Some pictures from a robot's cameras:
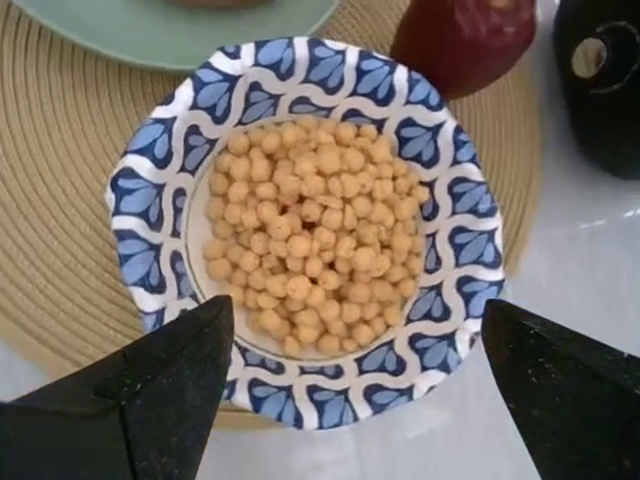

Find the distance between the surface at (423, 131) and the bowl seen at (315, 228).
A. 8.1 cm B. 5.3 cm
A.
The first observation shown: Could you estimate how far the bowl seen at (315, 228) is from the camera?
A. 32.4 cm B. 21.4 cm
B.
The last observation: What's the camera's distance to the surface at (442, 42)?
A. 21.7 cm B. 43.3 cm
A.
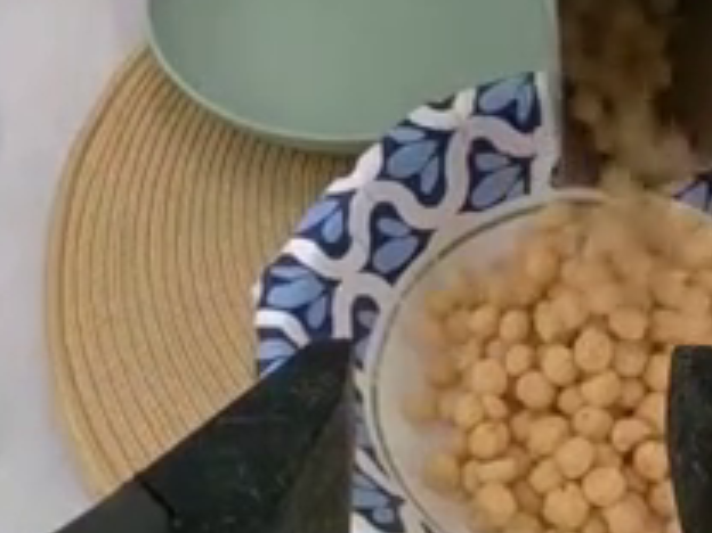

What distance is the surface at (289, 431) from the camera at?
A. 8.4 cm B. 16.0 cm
A.
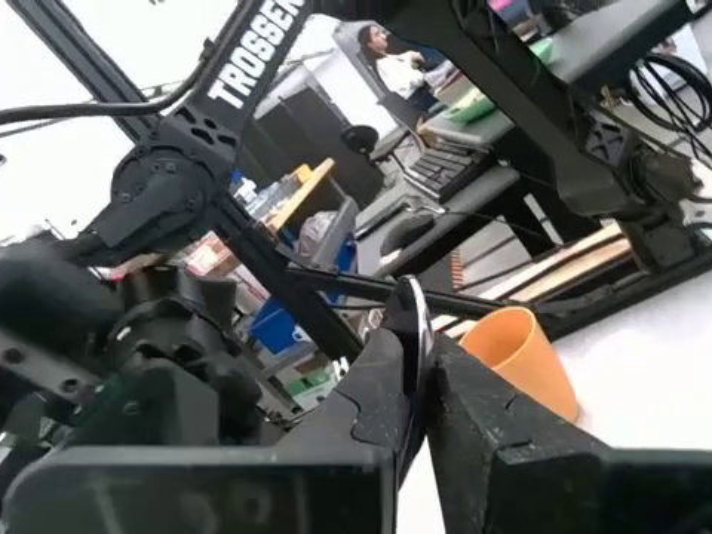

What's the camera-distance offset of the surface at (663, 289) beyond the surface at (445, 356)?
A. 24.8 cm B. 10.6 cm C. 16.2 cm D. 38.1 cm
D.
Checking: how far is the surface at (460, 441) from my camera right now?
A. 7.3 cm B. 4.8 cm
A.
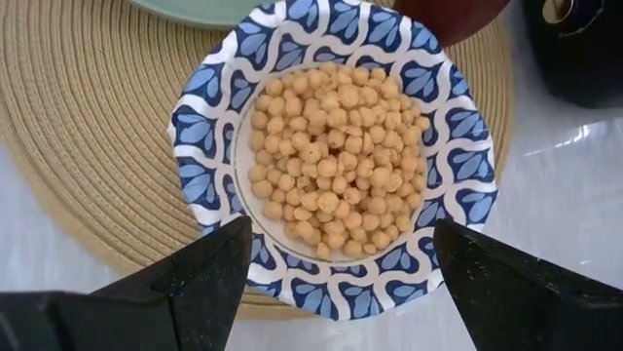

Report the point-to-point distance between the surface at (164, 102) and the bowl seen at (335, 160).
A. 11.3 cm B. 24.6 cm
A.
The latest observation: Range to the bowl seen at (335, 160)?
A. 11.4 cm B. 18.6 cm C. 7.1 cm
B.
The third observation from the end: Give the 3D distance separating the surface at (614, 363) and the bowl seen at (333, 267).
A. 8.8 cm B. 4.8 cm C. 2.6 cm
A.
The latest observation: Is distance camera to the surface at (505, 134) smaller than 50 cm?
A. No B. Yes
B.
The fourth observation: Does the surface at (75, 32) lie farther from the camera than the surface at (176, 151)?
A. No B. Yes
B.
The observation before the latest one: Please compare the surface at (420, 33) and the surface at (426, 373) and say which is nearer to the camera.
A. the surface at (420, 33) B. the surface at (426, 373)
B.
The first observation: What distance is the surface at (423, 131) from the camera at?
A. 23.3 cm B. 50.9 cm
A.
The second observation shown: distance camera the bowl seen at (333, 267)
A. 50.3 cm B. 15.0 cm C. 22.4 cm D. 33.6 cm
D.
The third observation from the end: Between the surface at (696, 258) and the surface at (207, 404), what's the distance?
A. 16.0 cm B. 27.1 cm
A.
